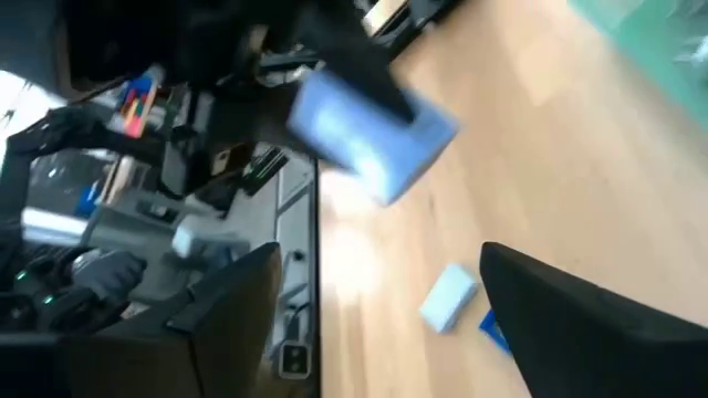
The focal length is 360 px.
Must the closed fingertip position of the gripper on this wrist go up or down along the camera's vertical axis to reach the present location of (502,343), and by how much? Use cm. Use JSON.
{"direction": "down", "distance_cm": 10.4}

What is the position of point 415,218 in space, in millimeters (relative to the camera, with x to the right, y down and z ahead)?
(75, 27, 430)

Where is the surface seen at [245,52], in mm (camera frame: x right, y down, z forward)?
(-45, -61, 151)

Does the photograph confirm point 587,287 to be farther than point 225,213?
No

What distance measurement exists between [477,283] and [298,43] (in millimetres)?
271

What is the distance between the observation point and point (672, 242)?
0.237 m

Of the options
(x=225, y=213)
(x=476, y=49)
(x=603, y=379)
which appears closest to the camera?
(x=603, y=379)

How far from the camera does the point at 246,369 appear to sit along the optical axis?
8.0 centimetres

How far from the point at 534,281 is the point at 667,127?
269mm

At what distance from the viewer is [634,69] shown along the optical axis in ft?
0.952

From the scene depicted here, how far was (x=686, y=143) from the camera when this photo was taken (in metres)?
0.248

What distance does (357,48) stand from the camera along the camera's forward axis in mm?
154

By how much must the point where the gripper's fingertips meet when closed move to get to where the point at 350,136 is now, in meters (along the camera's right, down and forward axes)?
(-0.011, -0.044, 0.043)

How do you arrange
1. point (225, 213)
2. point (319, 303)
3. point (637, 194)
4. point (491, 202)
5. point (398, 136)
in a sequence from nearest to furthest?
point (398, 136)
point (637, 194)
point (491, 202)
point (319, 303)
point (225, 213)

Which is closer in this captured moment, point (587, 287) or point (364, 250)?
point (587, 287)

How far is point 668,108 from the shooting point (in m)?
0.263

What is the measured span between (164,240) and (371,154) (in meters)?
2.006

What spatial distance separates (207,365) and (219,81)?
12.3cm

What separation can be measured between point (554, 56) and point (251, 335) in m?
0.388

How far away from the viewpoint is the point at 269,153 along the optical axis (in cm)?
84.5

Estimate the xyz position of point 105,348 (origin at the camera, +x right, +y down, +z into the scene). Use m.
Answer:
(-0.028, 0.017, 0.040)

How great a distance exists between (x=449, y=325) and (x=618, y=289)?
0.143m

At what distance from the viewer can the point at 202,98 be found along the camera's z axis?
153 mm

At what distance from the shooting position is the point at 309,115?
0.516 feet

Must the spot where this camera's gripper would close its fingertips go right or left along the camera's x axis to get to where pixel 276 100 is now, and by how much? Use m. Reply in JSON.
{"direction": "left", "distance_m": 0.045}

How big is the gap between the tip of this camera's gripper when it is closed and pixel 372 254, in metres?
0.367

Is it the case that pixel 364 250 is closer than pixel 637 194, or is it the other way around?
pixel 637 194
